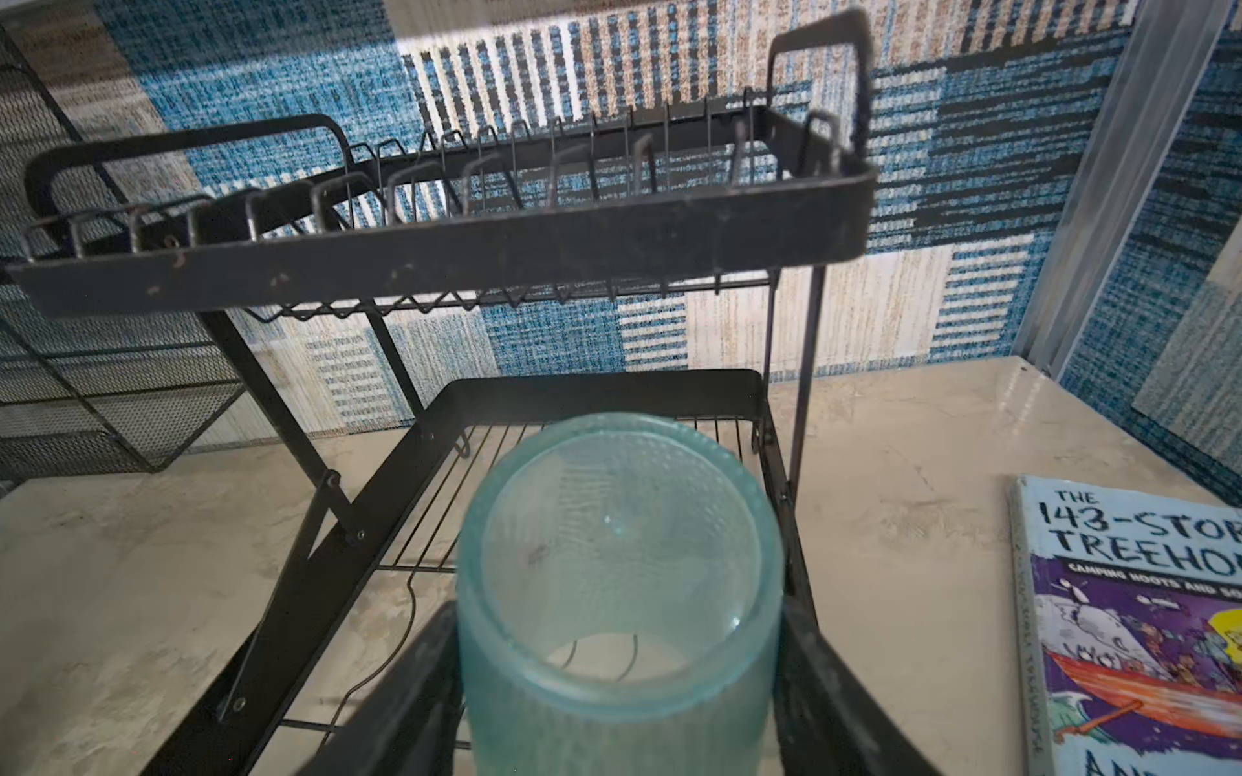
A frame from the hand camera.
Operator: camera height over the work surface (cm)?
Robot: The camera is at 27.4 centimetres.
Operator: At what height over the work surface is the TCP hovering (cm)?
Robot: The drop is 18.0 centimetres.
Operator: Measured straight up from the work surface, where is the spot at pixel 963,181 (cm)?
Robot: Its height is 15.6 centimetres.
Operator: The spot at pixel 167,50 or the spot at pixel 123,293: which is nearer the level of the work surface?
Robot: It's the spot at pixel 123,293.
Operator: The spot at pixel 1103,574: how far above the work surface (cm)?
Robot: It's 2.0 centimetres up.
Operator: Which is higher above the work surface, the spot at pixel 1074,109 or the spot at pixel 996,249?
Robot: It's the spot at pixel 1074,109.
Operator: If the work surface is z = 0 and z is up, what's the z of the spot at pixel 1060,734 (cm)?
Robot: It's 2.0 centimetres up.
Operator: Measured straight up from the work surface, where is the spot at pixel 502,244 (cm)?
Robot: It's 24.4 centimetres up.
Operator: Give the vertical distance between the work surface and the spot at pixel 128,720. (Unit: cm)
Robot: Its height is 0.0 centimetres.
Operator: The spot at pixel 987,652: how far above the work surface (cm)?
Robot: Its height is 0.0 centimetres.
